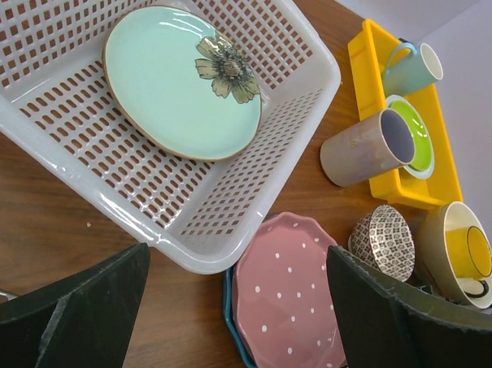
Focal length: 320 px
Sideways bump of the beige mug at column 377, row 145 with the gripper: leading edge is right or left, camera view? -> right
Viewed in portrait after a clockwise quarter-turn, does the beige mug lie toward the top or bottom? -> bottom
